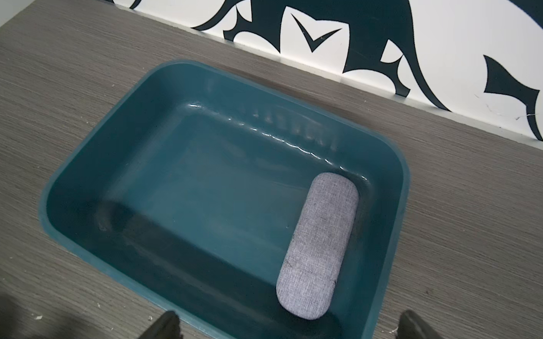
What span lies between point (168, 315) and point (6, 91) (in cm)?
57.1

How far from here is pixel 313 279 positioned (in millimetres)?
255

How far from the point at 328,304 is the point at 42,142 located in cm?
45.6

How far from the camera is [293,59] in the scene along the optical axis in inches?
18.85

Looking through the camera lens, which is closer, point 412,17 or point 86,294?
point 86,294

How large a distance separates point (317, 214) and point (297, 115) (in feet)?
0.401

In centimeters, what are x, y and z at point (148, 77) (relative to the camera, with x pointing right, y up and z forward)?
(-15.2, 10.7, 34.1)

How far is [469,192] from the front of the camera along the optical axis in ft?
1.106

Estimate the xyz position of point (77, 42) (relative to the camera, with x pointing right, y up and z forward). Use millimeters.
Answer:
(-356, 220, 519)

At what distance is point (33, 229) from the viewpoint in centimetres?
35.1

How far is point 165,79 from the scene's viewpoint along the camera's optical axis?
35.7 cm

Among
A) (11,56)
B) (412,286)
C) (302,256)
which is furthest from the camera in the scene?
(11,56)

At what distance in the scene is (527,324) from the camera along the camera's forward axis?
262 millimetres

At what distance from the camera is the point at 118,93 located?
0.452m

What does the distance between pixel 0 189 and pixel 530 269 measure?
69.3 centimetres

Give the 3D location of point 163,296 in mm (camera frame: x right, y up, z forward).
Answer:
(-94, -105, 235)

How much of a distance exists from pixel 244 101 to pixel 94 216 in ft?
0.731

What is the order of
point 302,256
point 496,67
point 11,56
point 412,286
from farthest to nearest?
point 11,56
point 496,67
point 412,286
point 302,256

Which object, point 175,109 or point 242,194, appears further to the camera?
point 175,109

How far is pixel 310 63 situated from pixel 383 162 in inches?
9.79

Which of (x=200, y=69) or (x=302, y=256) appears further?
(x=200, y=69)

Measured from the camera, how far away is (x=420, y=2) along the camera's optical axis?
0.325 metres

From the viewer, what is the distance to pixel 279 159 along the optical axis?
360mm
